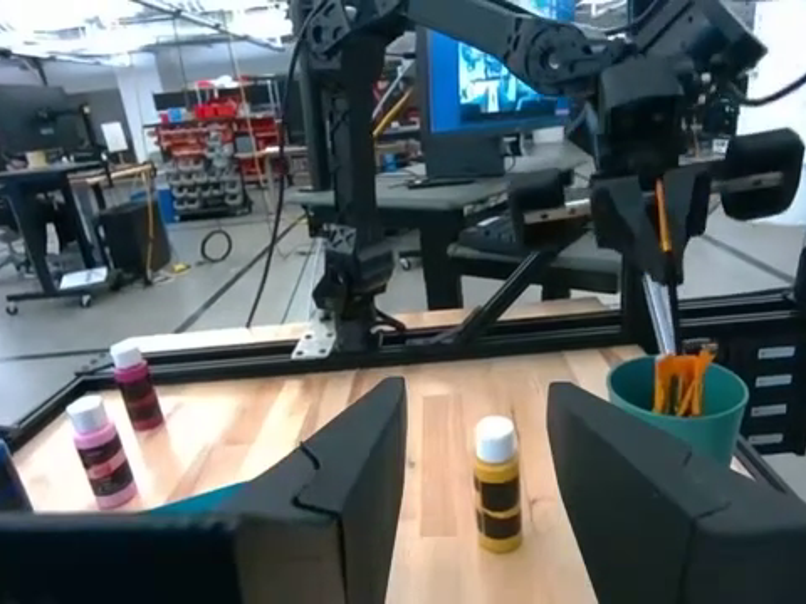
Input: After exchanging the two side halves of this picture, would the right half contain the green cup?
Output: No
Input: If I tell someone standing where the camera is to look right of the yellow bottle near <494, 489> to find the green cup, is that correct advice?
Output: Yes
